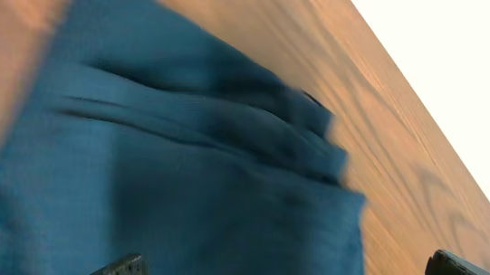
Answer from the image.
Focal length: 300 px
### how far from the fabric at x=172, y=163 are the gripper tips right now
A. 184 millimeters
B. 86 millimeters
A

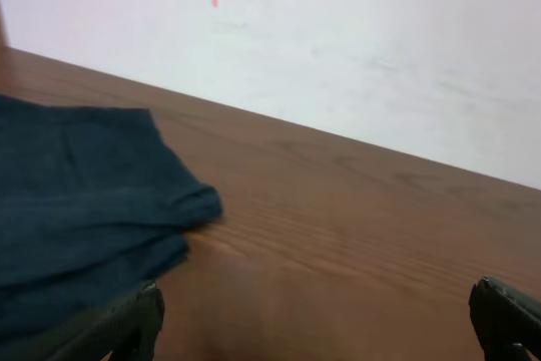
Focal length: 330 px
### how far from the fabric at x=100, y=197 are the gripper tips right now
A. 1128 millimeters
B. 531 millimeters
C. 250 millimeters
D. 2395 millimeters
C

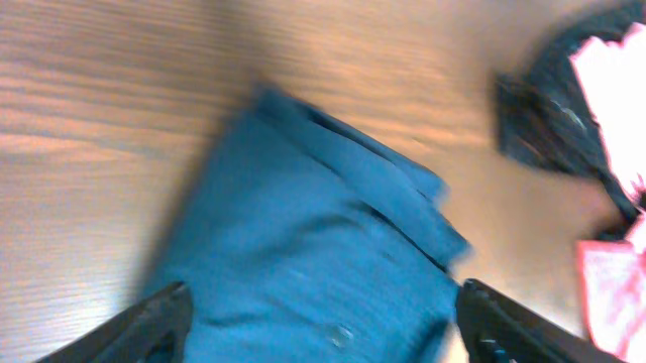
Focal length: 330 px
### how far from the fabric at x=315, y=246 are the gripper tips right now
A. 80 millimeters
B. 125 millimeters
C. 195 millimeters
C

